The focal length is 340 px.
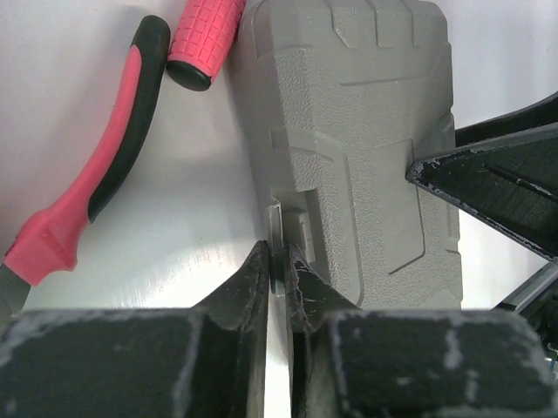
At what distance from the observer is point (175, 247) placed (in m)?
0.16

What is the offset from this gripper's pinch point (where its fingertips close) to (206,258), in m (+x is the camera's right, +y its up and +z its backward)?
(-0.035, -0.005, -0.016)

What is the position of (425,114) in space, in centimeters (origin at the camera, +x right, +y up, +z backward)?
(7.7, 5.1, -18.1)

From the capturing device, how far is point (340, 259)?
15.2 cm

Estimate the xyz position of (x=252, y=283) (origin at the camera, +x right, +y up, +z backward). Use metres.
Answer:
(-0.008, -0.021, -0.098)

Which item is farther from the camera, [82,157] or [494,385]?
[82,157]

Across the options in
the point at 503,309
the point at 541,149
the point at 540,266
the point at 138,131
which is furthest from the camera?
the point at 540,266

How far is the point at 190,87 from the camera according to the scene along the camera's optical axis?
147 millimetres

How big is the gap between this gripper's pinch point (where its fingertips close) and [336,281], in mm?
30

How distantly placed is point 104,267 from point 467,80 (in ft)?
0.98

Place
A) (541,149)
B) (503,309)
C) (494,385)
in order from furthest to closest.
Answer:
(503,309), (541,149), (494,385)

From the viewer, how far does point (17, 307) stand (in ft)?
0.37

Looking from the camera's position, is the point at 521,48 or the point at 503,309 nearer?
the point at 521,48

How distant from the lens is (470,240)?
0.31 metres

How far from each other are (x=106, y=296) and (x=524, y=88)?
0.41 metres

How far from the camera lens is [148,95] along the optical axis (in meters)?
0.13

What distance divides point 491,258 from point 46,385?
15.19 inches

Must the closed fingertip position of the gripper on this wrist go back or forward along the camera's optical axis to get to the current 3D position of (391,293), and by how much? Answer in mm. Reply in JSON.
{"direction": "forward", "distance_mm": 28}

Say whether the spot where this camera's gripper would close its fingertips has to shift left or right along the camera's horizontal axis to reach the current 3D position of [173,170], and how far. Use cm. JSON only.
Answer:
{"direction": "left", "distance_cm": 4.7}

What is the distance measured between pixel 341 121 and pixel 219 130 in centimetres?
5.8

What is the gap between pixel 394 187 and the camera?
0.17 m

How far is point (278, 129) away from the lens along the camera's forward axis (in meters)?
0.14

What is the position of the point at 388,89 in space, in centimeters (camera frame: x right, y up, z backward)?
(5.1, 5.8, -16.2)

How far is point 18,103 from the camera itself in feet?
0.39

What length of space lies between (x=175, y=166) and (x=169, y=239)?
1.30 inches

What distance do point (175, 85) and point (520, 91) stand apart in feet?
1.13

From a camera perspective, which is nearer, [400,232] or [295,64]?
[295,64]
